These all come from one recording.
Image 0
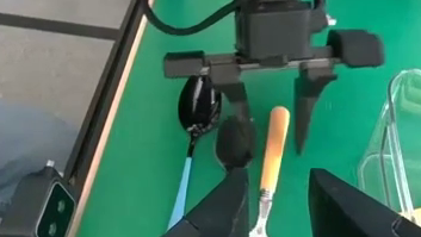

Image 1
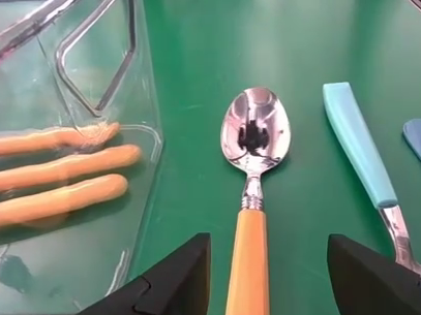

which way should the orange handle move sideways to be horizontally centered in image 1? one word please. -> Right
